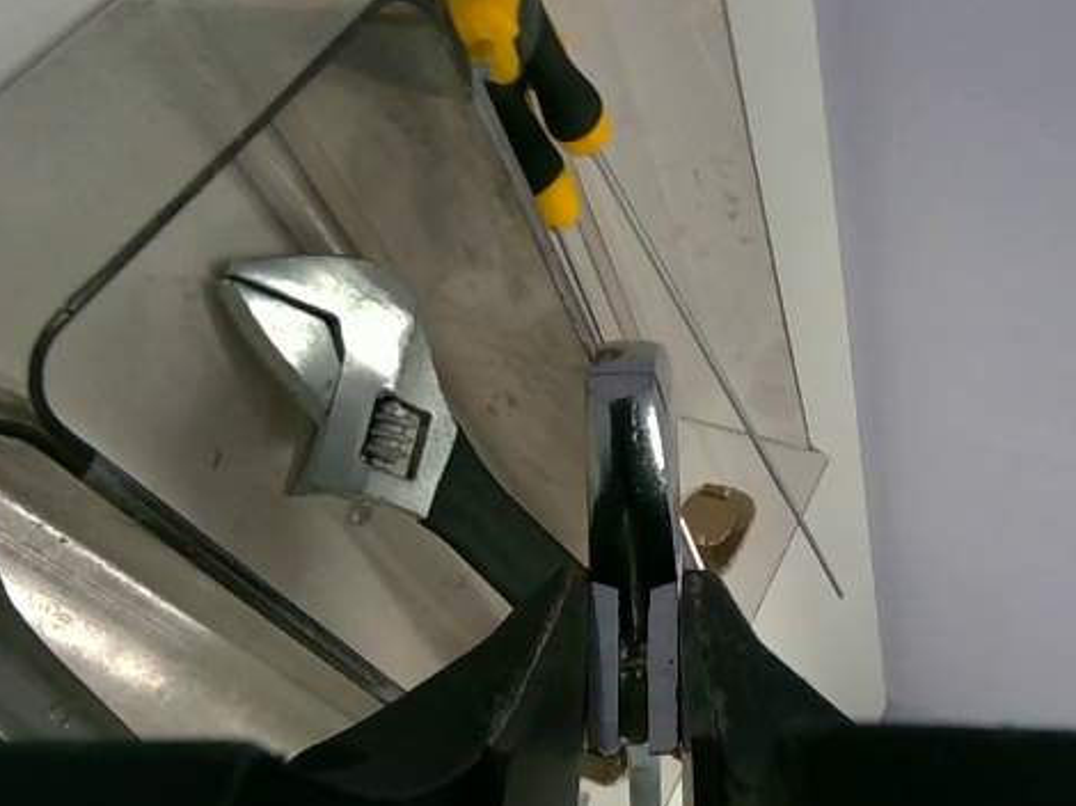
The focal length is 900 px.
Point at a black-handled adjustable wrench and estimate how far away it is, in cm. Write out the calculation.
Location: (351, 385)
Endpoints: (287, 488), (441, 393)
Size in pixels = √((441 − 287)² + (488 − 393)²) = 181 px
True size ≈ 3.8 cm
Distance from the camera = focal length × true size / size in pixels = 900 × 3.8 / 181 = 18.9 cm
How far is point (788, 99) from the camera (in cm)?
37.9
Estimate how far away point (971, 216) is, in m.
0.451
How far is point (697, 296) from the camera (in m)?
0.280
